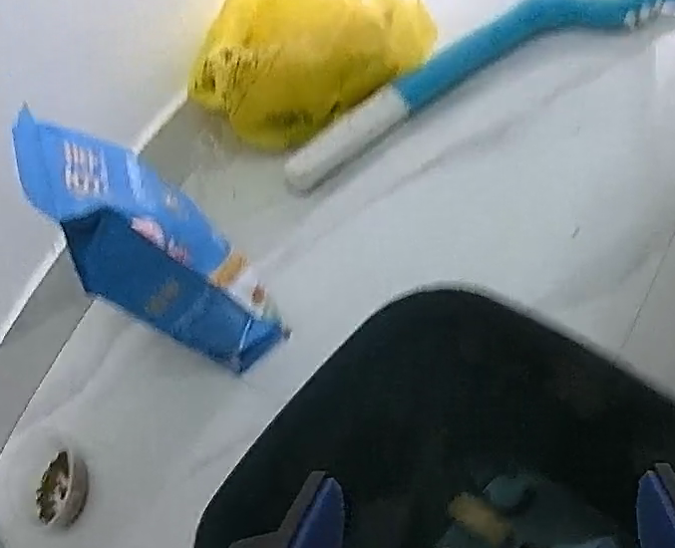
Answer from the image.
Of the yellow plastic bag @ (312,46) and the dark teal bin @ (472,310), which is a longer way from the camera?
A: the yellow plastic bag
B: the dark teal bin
A
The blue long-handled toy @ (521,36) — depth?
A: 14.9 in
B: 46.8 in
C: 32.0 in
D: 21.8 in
C
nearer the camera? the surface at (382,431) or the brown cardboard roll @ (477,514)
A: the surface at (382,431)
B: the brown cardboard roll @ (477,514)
A
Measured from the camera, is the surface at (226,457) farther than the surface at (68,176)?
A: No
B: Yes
B
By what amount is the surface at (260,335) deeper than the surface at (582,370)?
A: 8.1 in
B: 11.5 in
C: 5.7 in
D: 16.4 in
D
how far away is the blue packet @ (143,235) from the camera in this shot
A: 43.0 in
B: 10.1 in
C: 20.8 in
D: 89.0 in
C
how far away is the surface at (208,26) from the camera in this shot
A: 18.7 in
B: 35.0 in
B
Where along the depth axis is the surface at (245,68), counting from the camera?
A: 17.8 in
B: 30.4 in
B
